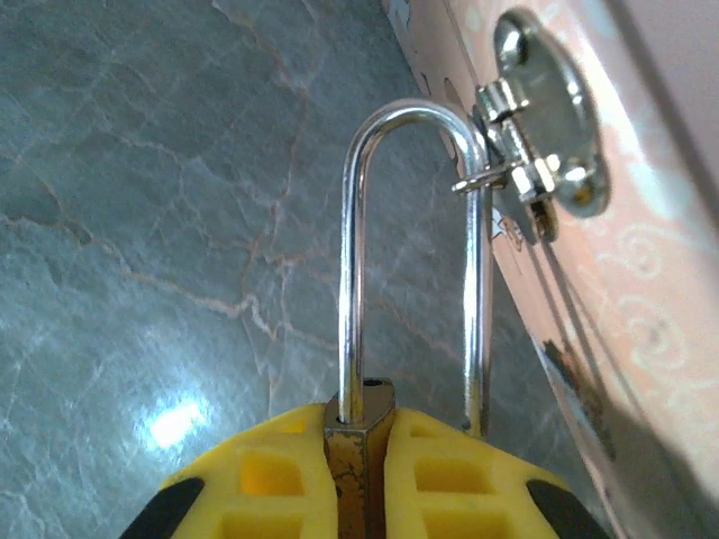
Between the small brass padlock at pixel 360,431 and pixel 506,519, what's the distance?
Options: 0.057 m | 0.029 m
0.029 m
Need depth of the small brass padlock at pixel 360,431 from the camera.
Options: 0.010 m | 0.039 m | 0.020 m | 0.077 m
0.077 m
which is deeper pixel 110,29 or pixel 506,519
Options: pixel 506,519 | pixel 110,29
pixel 110,29
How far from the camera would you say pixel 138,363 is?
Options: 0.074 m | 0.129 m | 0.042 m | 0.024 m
0.129 m
